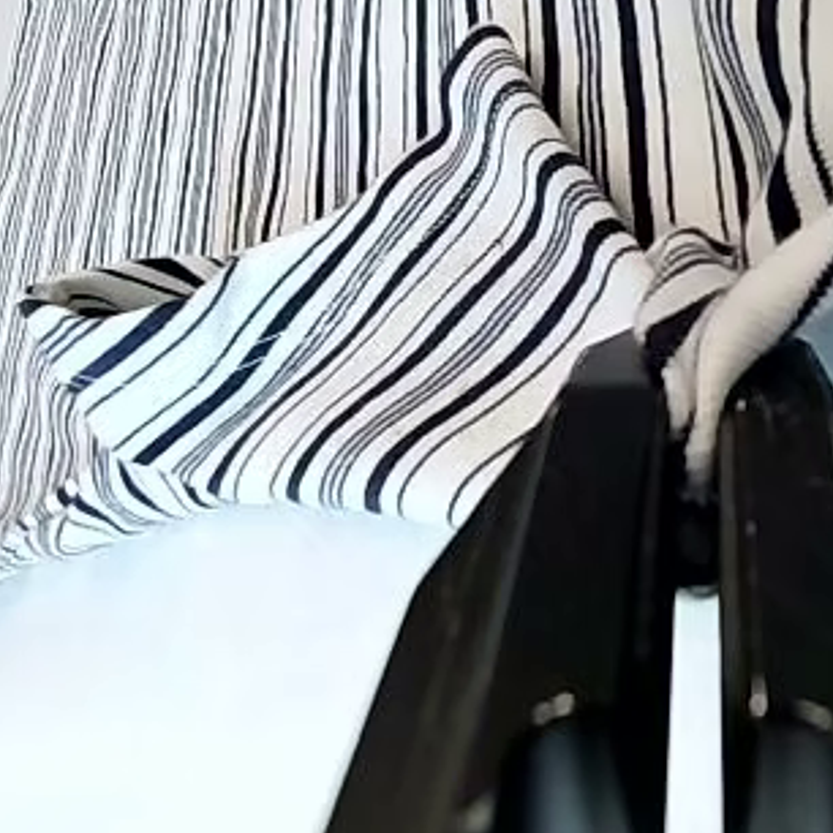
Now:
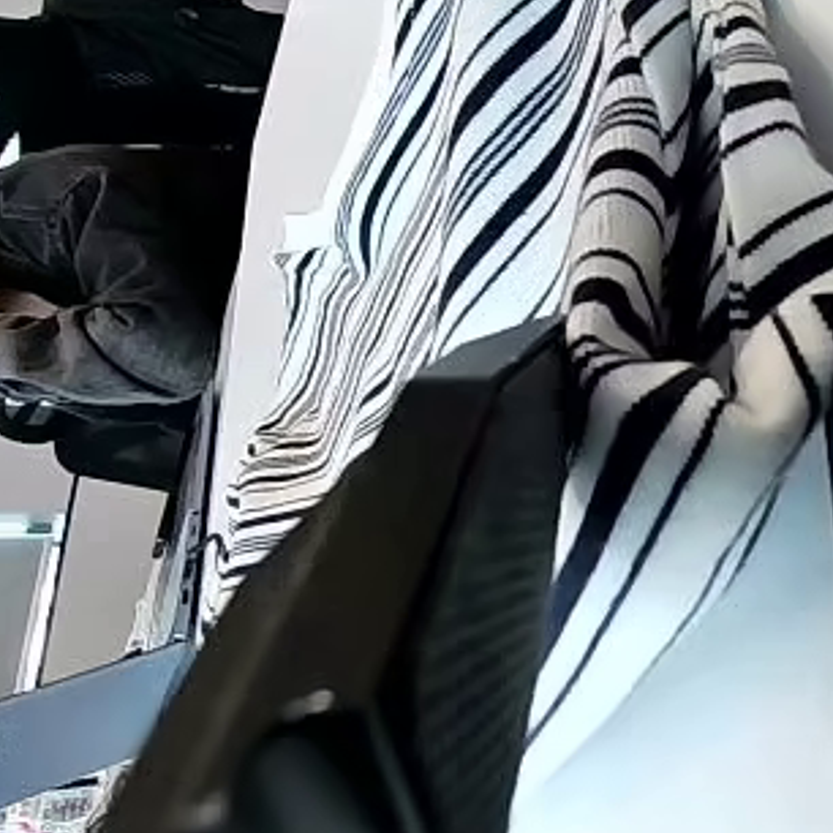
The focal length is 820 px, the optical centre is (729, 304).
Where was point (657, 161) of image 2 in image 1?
moved
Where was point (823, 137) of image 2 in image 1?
moved
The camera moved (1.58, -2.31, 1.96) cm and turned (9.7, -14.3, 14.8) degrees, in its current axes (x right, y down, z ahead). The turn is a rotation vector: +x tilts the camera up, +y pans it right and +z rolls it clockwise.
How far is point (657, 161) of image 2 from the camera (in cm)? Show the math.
In image 1: it moved, so can't triangulate
Depth ≈ 11.8 cm
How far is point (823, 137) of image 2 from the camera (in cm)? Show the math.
In image 1: it moved, so can't triangulate
Depth ≈ 10.9 cm
